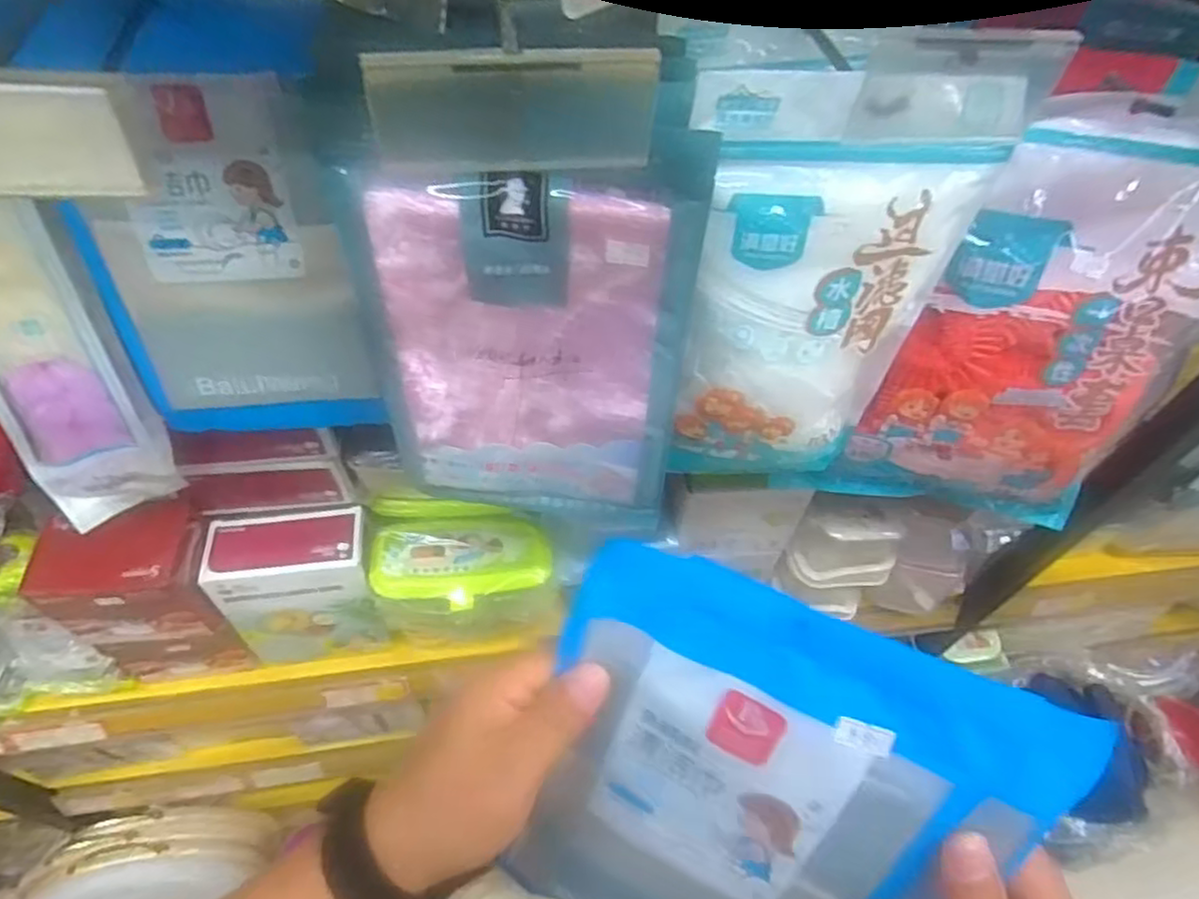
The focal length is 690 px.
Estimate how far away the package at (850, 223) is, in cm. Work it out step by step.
Edges: (823, 71), (823, 468)
Physical span: about 23.4 cm
Span in pixels = 468 - 71 = 397 px
Distance = focal length * physical span / span in pixels = 690 * 23.4 / 397 = 40.7 cm
